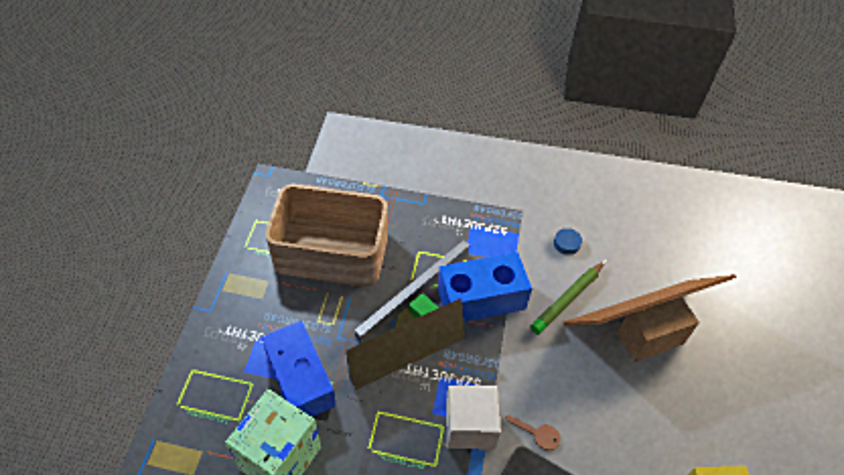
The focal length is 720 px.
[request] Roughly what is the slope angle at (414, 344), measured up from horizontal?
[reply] roughly 75°
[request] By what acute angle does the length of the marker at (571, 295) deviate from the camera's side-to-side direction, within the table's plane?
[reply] roughly 46°
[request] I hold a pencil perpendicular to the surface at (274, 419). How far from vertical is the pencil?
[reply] roughly 0°
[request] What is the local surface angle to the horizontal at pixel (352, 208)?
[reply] roughly 90°
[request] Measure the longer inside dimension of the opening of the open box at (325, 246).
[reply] roughly 12 cm
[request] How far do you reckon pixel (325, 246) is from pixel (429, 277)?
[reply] roughly 14 cm
